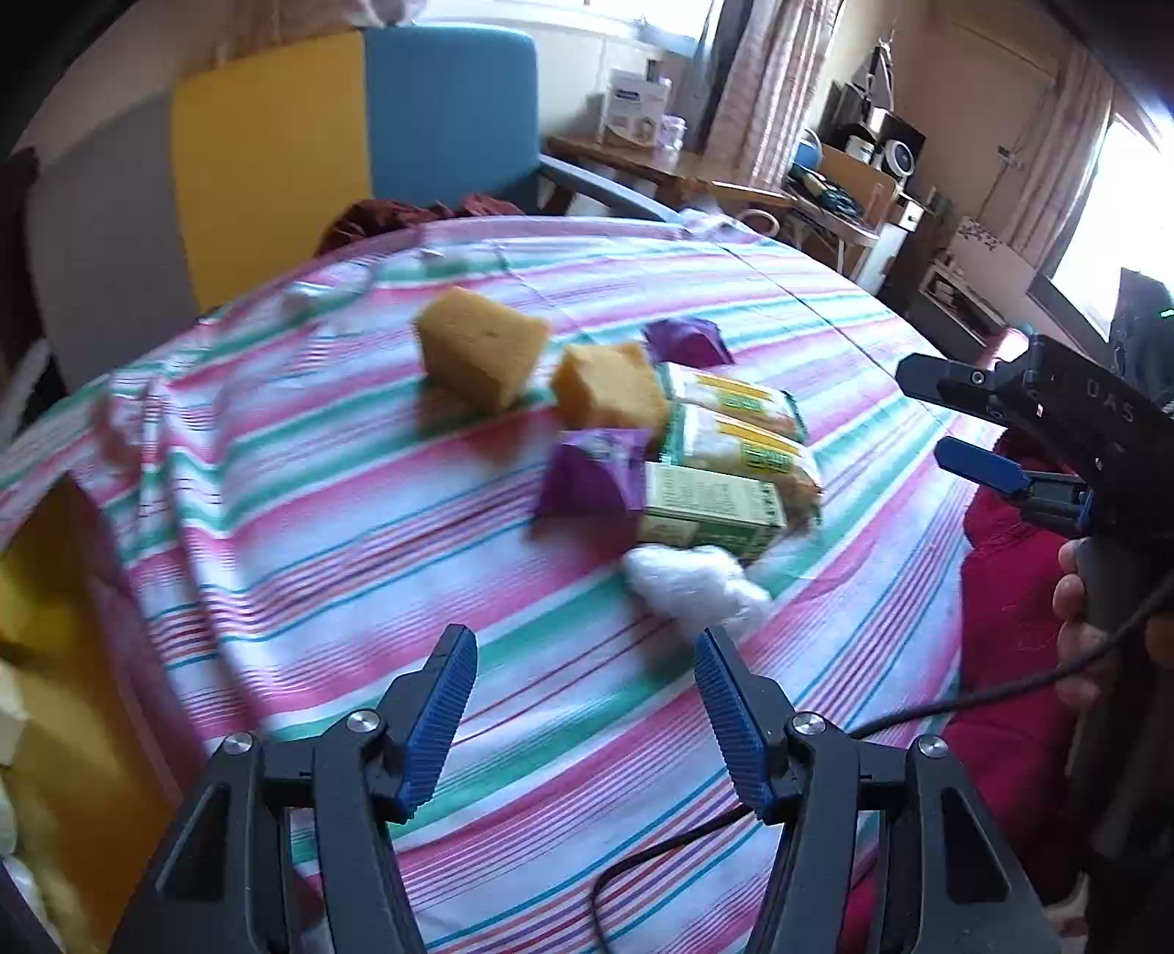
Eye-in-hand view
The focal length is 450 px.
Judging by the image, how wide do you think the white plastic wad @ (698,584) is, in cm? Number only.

4.0

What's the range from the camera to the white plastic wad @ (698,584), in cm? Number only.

17.9

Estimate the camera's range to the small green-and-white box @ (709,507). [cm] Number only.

20.9

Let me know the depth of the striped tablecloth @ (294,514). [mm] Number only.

202

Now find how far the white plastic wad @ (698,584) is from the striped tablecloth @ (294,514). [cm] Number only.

20.2

